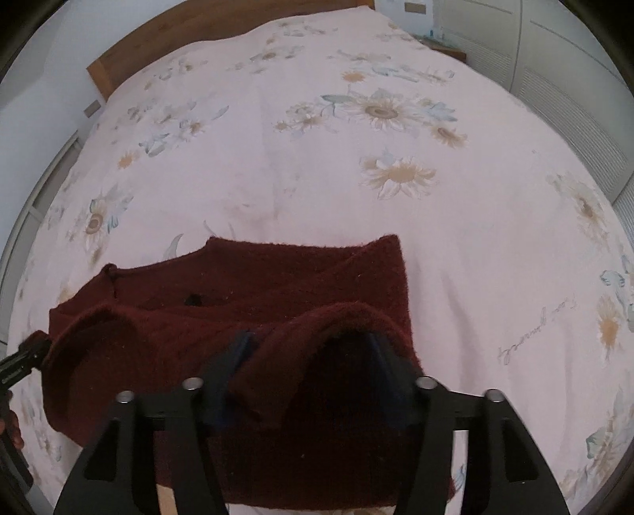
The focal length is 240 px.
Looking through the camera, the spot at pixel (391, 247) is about 6.5 inches away.
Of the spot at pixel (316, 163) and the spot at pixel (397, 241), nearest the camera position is the spot at pixel (397, 241).
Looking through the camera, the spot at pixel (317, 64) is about 18.0 inches away.
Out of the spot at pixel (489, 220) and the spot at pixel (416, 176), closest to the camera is the spot at pixel (489, 220).
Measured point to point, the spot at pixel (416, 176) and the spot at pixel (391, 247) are 4.8 inches apart.
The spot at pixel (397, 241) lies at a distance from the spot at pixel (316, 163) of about 6.0 inches.
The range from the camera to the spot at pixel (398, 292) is 6.2 inches.
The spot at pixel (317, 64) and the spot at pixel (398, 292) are 24.4 inches apart.
